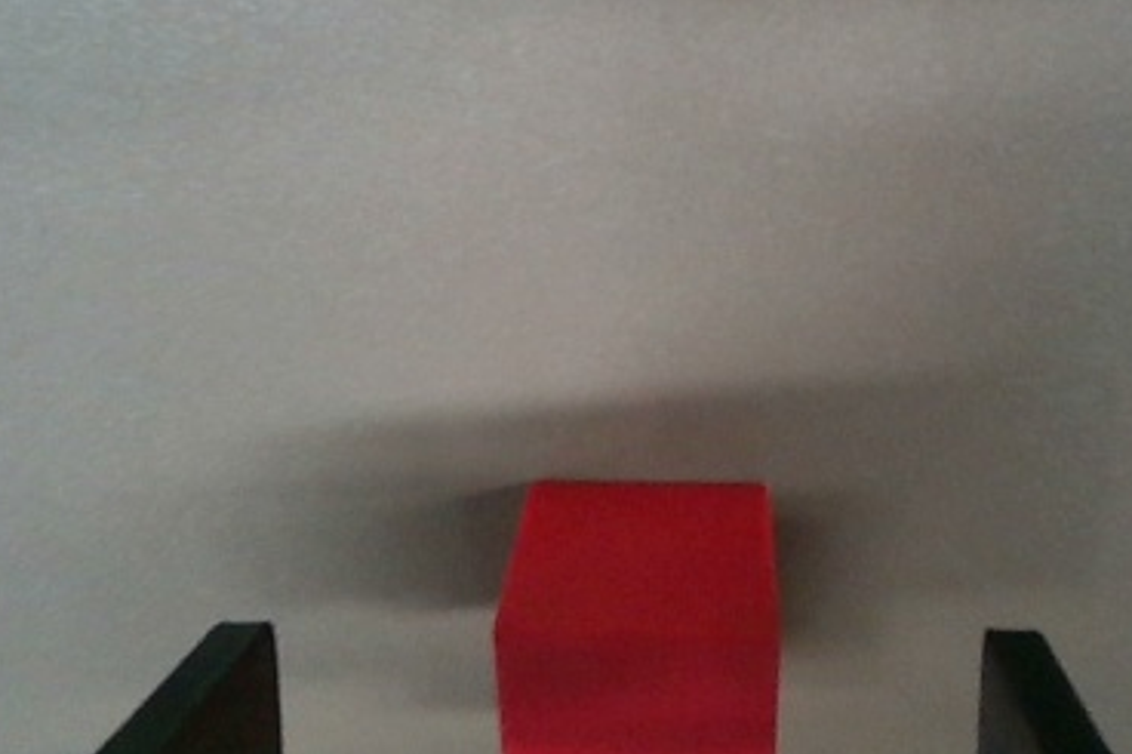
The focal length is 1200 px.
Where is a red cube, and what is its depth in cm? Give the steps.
Pixel: (641, 607)
Endpoints: (496, 664), (776, 664)
Span in pixels = 776 - 496 = 280 px
Real span ≈ 3.1 cm
Depth = focal length · real span / span in pixels = 1200 · 3.1 / 280 = 13.3 cm
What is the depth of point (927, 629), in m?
0.16
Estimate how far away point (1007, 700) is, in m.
0.14
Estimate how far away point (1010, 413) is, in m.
0.15
